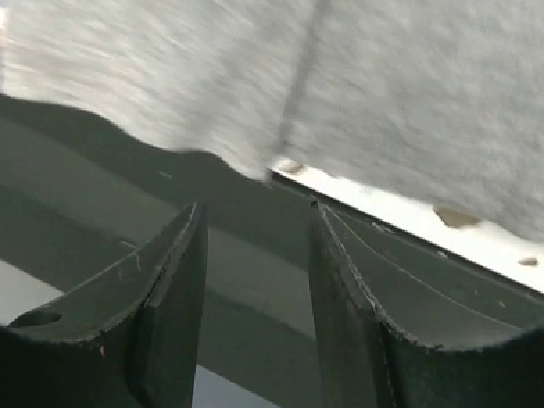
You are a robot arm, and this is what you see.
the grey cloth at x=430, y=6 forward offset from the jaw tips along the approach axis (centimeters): 6.2
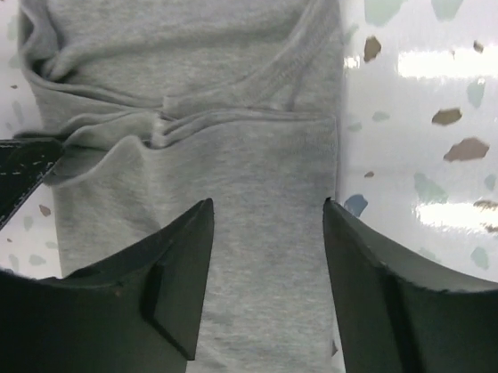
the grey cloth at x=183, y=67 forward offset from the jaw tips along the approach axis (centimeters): 9.9
